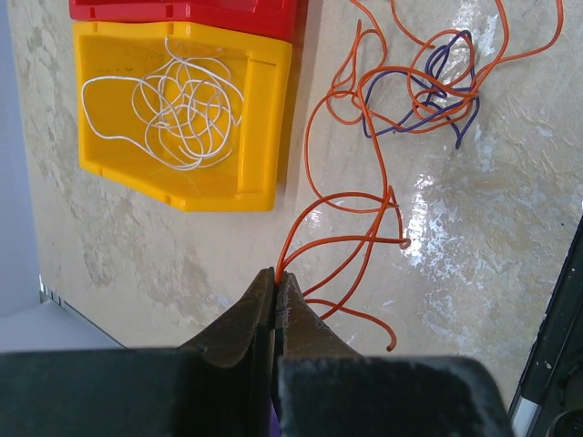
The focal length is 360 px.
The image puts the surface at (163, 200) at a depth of 0.259 m.
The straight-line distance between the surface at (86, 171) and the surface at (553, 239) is 0.508 m.
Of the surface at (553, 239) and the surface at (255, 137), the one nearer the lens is the surface at (553, 239).
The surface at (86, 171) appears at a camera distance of 0.466 m.
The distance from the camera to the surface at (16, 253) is 0.621 m.
